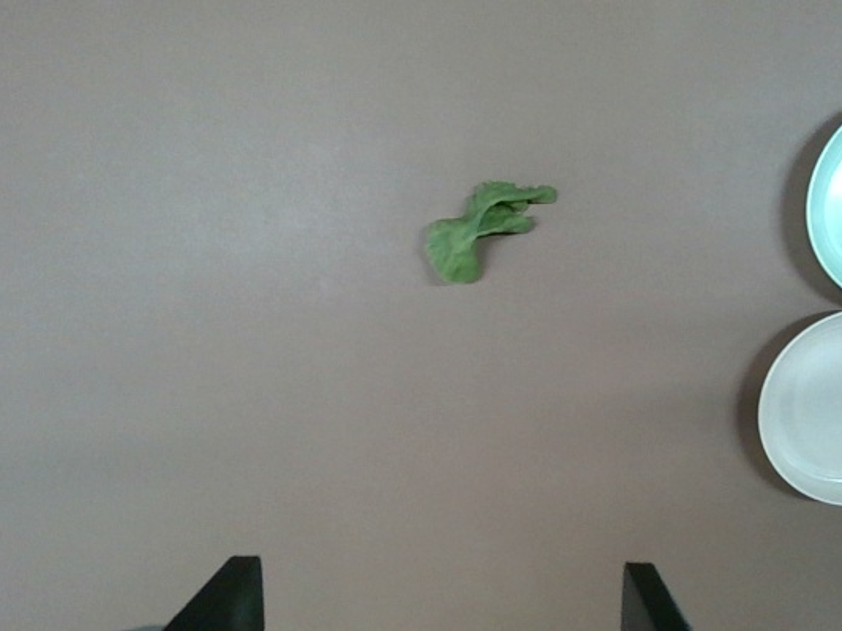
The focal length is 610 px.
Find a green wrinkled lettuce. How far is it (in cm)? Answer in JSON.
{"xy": [496, 207], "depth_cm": 56.9}
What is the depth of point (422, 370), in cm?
62.0
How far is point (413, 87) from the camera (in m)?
0.57
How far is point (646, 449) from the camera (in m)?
0.63
